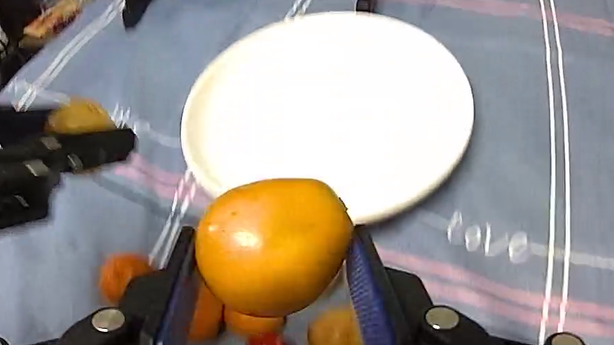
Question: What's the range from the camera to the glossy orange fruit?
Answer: Approx. 4.0 inches

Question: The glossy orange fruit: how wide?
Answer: Approx. 1.6 inches

